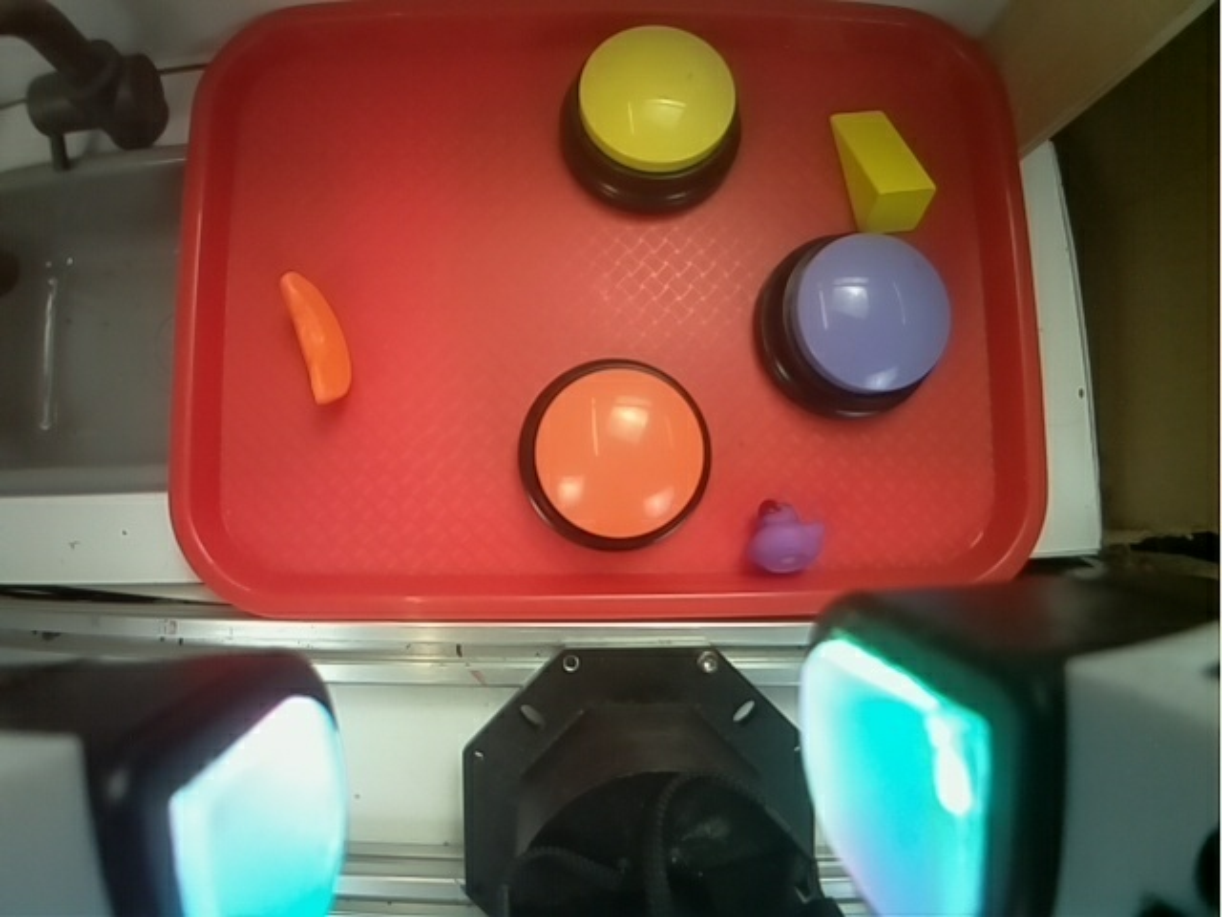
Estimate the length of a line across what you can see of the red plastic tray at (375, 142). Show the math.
Physical size ≈ 41.0 cm
Opposite edges: (180, 310), (1032, 310)
Size in pixels = 1032 - 180 = 852 px
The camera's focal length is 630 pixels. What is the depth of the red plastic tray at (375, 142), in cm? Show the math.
Distance from the camera = focal length · physical size / size in pixels = 630 · 41.0 / 852 = 30.3 cm
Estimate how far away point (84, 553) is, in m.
0.290
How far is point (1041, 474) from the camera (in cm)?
29.1
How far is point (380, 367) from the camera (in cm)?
29.7
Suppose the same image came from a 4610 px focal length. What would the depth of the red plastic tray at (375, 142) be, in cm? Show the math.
Distance from the camera = focal length · physical size / size in pixels = 4610 · 41.0 / 852 = 221.8 cm
